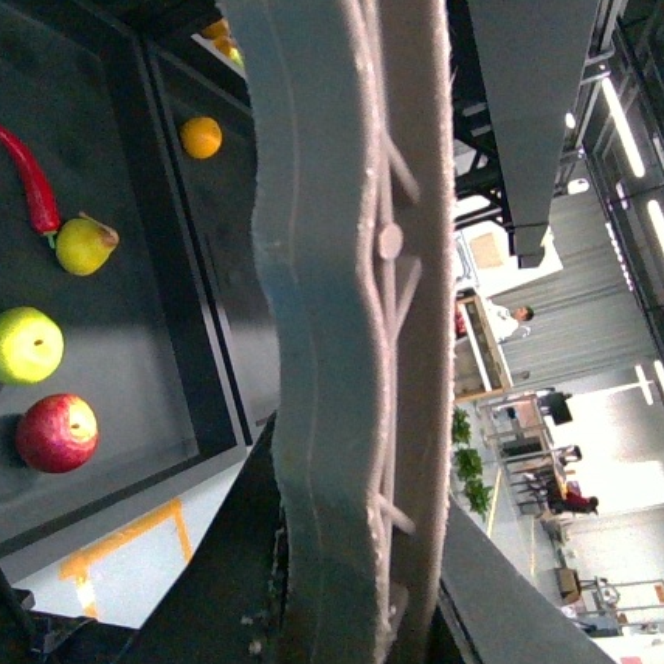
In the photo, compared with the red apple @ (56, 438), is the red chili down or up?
Up.
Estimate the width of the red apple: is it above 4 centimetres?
Yes.
